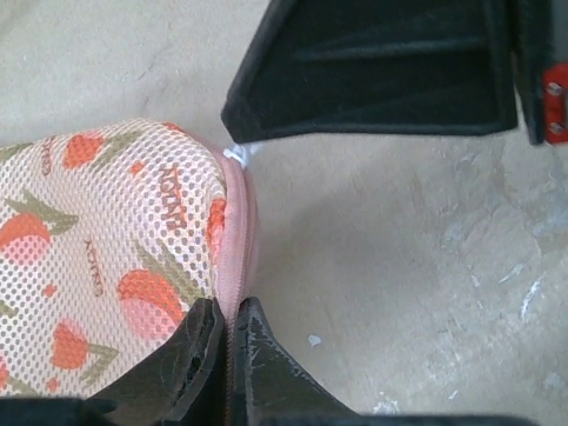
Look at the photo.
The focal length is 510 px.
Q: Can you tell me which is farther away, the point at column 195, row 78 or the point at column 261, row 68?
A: The point at column 195, row 78
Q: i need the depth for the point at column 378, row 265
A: 23.8 centimetres
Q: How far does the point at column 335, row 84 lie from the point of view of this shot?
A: 13.5 centimetres
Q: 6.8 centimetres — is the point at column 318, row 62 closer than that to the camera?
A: No
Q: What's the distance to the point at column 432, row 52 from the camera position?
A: 11.7 centimetres
